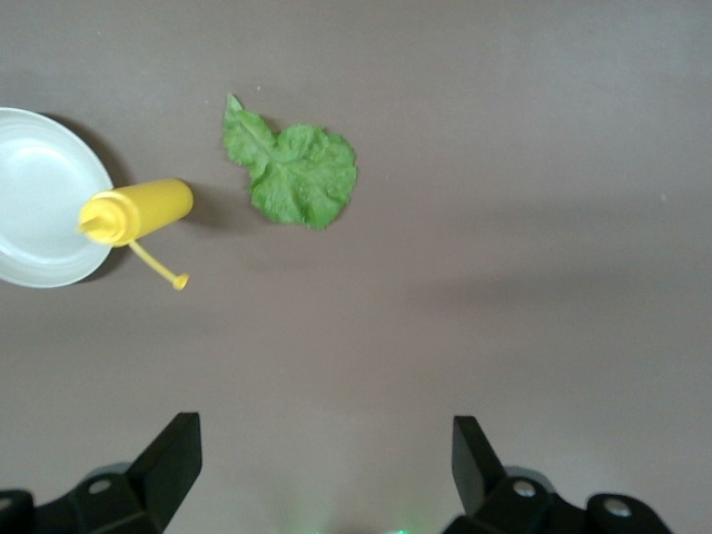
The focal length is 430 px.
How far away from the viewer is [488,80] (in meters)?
0.463

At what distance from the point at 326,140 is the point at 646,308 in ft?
1.488

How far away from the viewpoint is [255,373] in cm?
56.7

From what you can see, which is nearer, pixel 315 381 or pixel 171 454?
pixel 171 454

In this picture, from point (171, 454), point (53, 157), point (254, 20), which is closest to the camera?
point (171, 454)

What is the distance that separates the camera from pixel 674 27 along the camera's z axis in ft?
1.473

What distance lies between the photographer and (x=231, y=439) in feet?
1.967

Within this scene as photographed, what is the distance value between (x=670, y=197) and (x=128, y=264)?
2.141 ft

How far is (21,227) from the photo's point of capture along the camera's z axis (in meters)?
0.495

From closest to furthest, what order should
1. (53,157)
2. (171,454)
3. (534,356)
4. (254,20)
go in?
1. (171,454)
2. (254,20)
3. (53,157)
4. (534,356)

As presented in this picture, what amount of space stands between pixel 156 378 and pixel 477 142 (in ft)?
1.646

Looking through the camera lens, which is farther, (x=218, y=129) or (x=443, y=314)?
(x=443, y=314)

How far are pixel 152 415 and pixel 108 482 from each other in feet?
1.789

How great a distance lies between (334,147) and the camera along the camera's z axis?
18.71 inches

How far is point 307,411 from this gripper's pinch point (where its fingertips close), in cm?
44.7

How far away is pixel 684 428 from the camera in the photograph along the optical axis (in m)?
0.602

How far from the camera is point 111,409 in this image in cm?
58.2

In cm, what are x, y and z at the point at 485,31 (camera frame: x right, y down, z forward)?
(13.3, -24.9, 44.8)

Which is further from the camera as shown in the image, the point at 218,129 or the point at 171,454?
the point at 218,129

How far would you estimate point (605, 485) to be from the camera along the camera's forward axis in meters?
0.630

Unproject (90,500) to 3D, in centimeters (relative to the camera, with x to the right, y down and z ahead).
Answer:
(-6.3, 5.4, 10.0)

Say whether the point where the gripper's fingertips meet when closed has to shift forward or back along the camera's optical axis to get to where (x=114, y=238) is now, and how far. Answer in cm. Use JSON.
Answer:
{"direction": "forward", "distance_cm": 19.3}

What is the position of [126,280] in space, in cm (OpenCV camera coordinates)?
(-28.6, 1.5, 52.6)

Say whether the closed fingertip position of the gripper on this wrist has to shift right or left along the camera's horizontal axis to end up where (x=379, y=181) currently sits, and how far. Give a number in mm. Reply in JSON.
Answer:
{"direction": "right", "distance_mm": 35}

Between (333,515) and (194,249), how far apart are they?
0.443 m

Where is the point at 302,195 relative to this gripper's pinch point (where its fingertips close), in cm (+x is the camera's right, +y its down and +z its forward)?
(-5.4, -14.3, 32.5)

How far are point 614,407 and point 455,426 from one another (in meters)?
0.570
